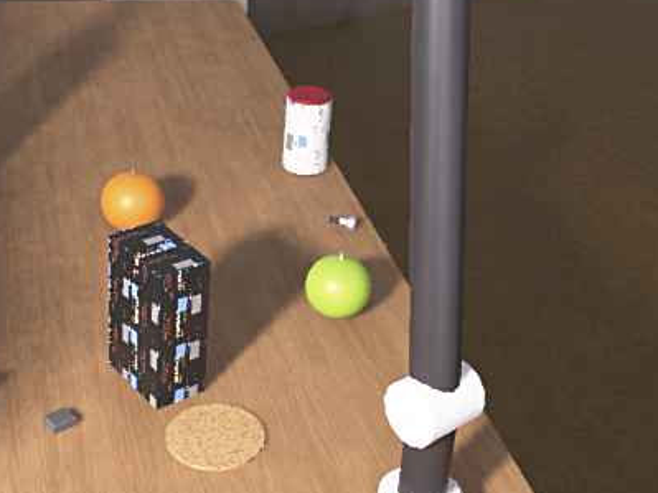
which is deeper the can @ column 307, row 131 or the coaster @ column 215, row 437
Tell me briefly.
=> The can, by depth.
i need the depth for the spot at column 551, row 475
In meters, please. Tell me briefly.
=> Estimated at 2.56 meters.
Range to the spot at column 309, row 211 (meters)? Tell me briefly.
=> Roughly 1.70 meters.
the depth at the box @ column 159, row 312 (meters)? Tell me briefly.
=> Approximately 1.23 meters.
